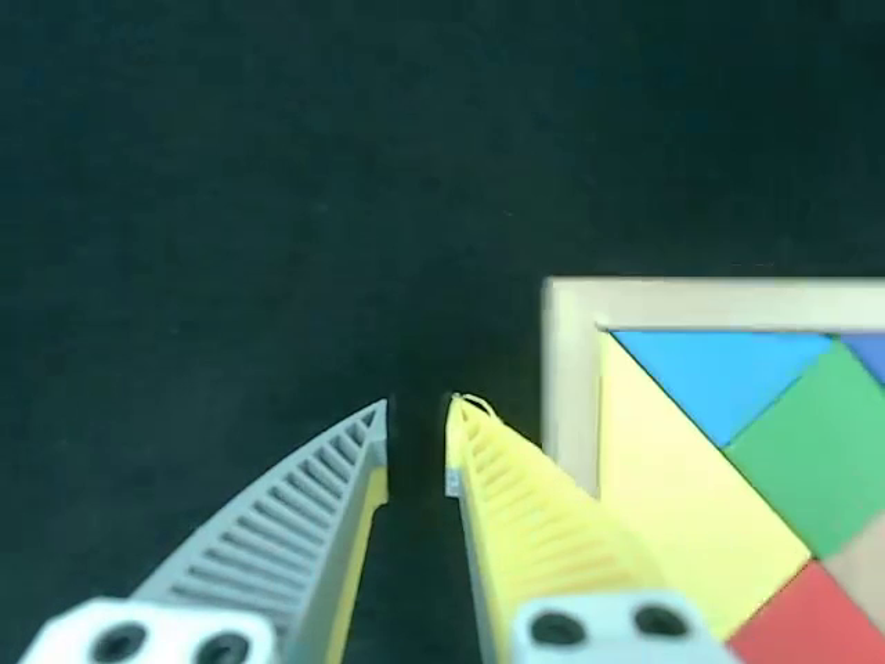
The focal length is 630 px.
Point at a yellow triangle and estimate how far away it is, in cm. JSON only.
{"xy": [723, 549], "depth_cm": 15.0}
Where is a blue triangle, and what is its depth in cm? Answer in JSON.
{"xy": [723, 376], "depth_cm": 15.0}
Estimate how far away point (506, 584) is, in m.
0.083
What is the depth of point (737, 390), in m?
0.150
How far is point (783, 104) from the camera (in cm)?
15.0
